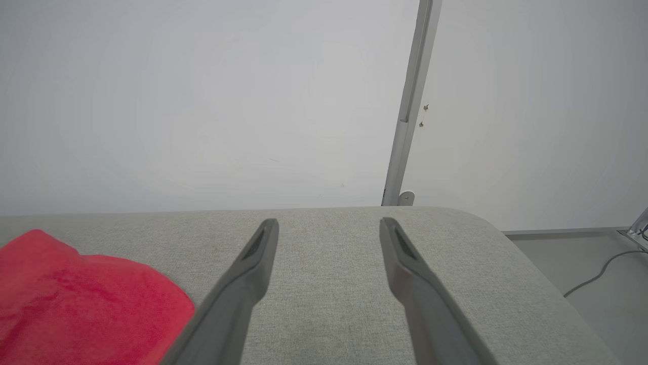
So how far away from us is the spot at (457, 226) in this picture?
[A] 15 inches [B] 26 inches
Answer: A
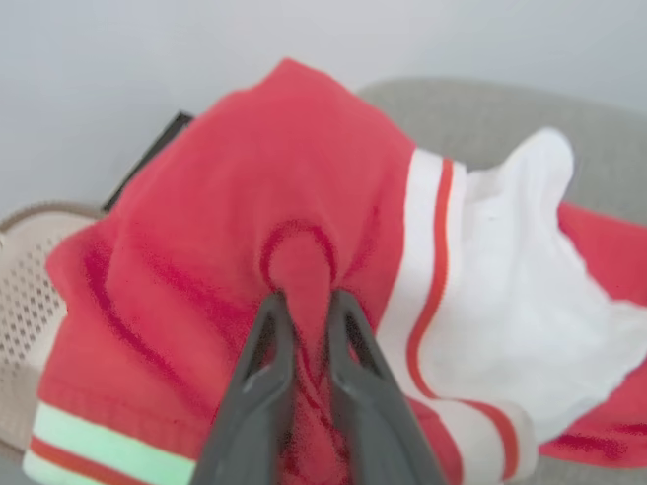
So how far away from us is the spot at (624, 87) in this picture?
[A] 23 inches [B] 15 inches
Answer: B
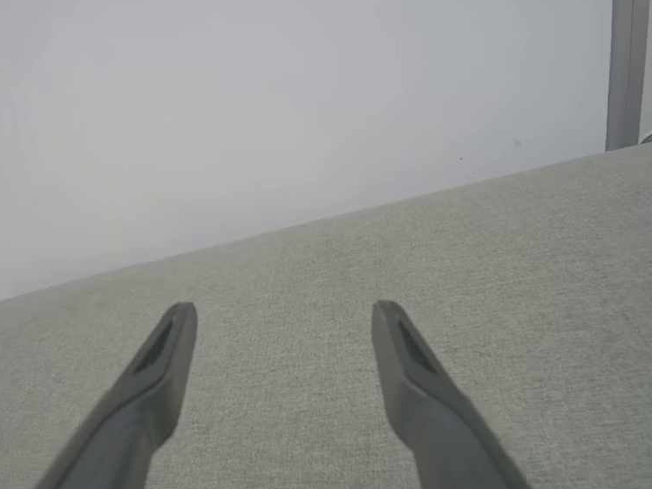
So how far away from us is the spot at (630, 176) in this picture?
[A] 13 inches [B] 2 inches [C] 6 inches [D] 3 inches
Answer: A
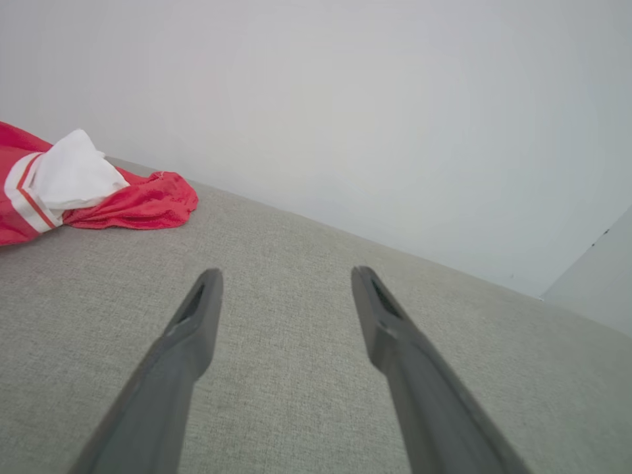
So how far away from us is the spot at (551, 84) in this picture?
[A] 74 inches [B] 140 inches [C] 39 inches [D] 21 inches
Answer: D
